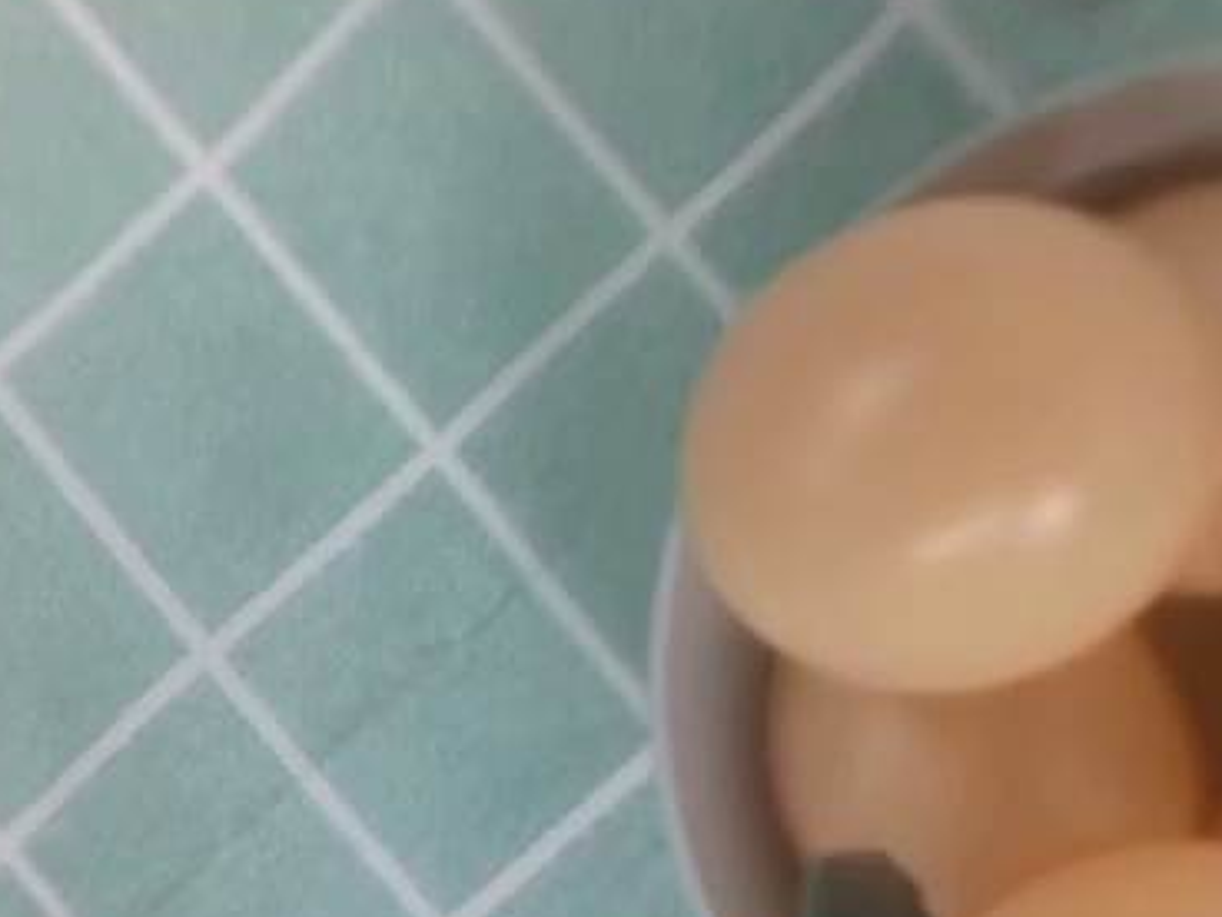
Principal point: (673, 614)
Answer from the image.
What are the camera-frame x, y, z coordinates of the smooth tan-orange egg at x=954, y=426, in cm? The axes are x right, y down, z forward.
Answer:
2.4, -1.6, 16.8
